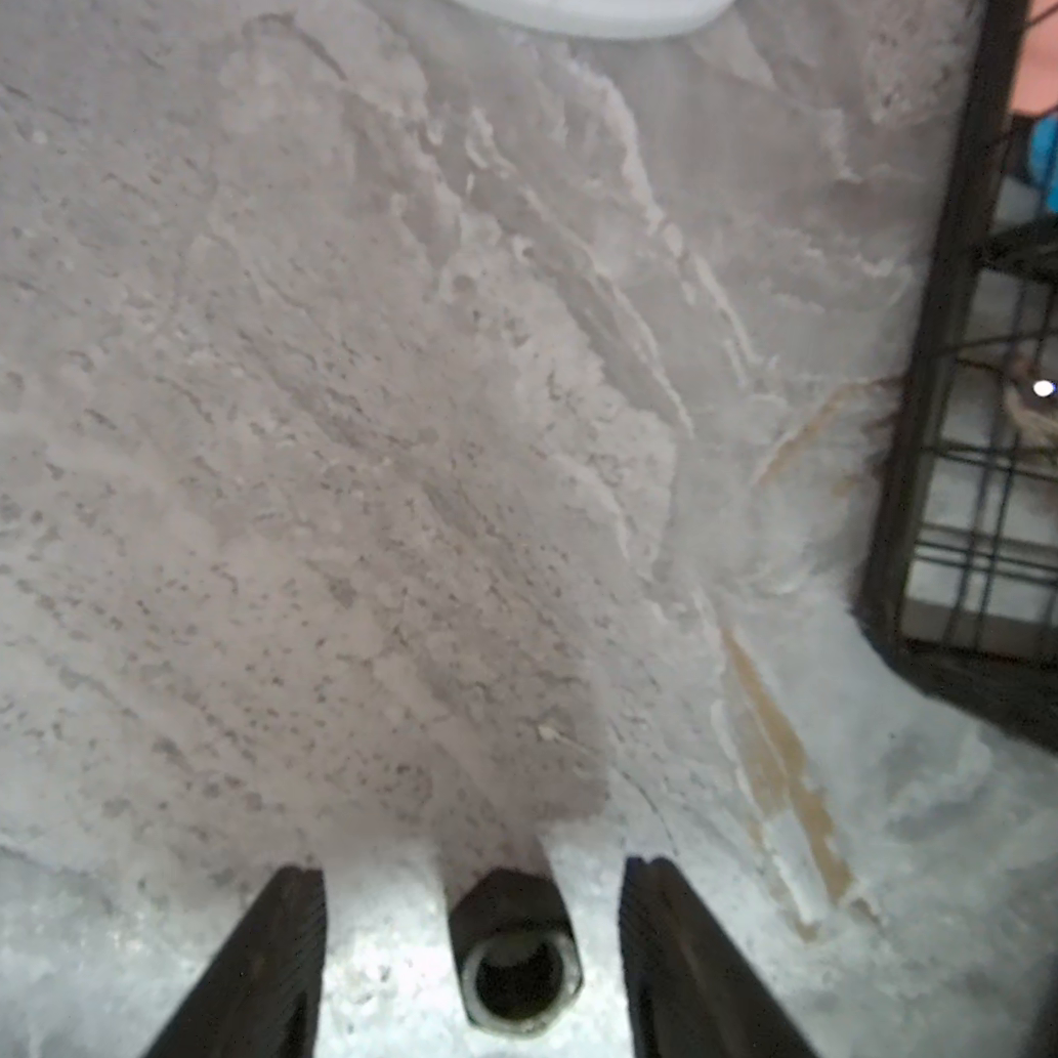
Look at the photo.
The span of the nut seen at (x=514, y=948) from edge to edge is 17 mm.
